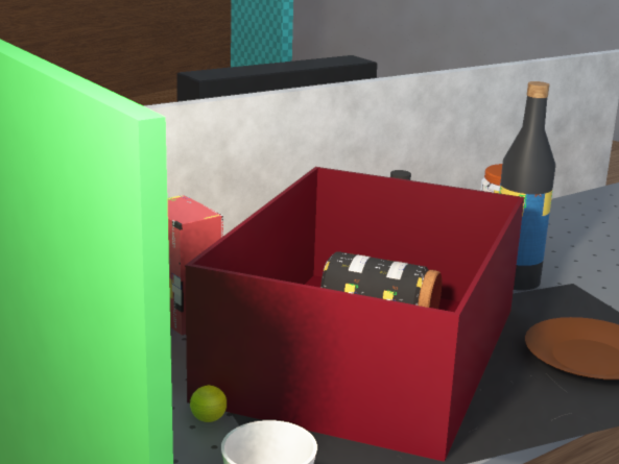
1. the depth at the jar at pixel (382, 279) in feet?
4.2 ft
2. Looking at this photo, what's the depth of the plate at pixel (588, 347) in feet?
4.1 ft
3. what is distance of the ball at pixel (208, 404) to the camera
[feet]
3.5 ft
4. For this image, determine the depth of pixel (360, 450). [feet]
3.4 ft
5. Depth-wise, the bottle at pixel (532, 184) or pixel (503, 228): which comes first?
pixel (503, 228)
